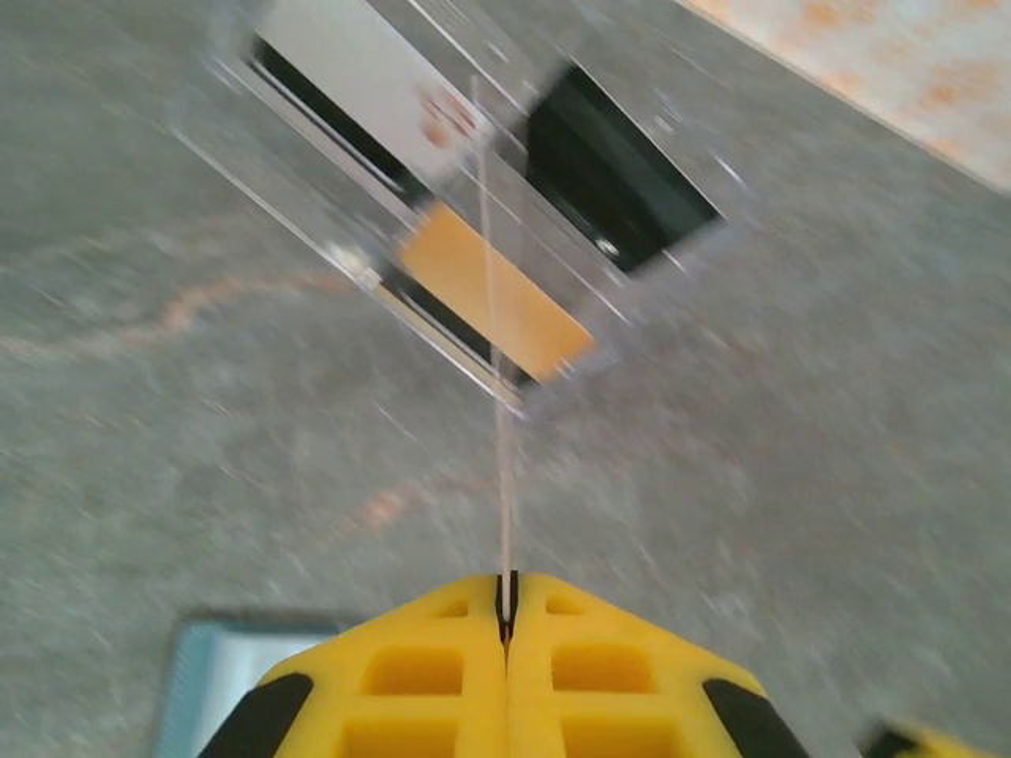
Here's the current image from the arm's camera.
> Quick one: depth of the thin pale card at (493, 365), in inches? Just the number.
11.3
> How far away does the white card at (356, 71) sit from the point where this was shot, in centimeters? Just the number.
23.0
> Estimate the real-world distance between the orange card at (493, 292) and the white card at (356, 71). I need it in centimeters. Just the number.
9.9
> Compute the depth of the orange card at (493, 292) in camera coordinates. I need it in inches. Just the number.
10.4
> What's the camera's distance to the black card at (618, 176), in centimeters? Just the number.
24.6
